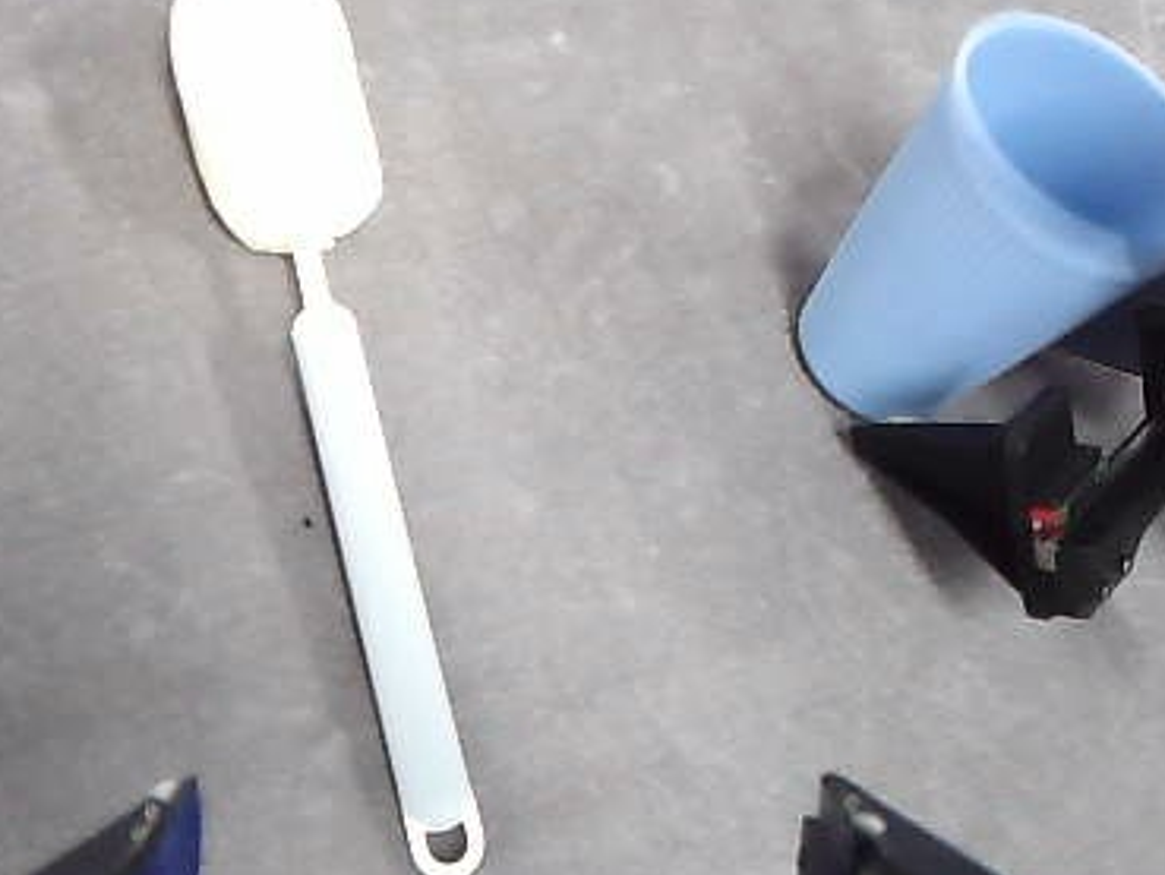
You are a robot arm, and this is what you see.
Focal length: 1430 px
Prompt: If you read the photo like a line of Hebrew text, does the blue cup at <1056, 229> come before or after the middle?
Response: Before

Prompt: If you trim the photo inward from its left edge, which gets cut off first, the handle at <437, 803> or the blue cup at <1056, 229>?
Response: The handle

